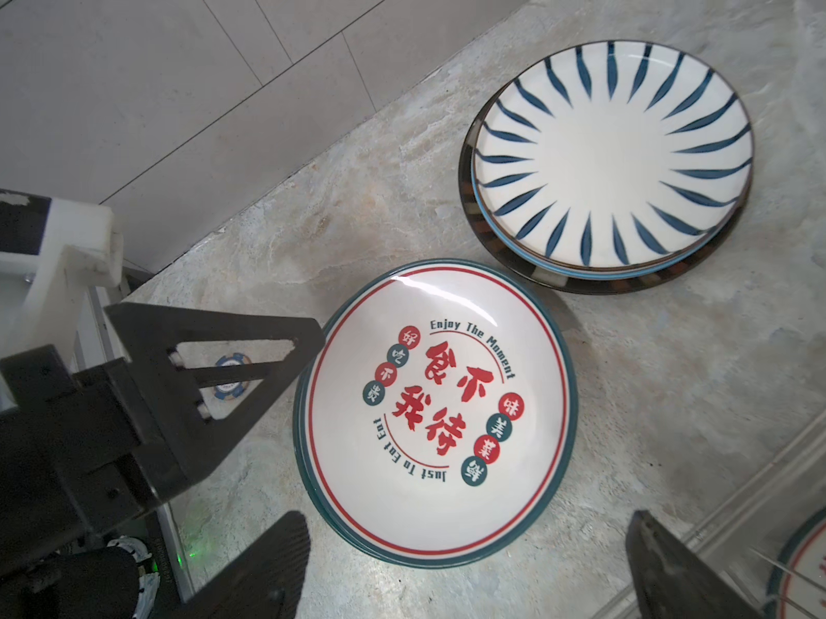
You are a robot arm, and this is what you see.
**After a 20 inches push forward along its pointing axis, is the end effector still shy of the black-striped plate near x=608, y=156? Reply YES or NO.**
NO

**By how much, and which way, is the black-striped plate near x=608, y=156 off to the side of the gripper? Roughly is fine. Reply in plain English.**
Measured left/right from the fingertips, the black-striped plate near x=608, y=156 sits 5 inches to the right.

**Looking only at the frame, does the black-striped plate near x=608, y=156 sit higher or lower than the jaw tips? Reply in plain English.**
In the frame, the black-striped plate near x=608, y=156 appears higher than the jaw tips.

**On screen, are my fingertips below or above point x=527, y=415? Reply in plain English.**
The fingertips appear below point x=527, y=415 in the photo.

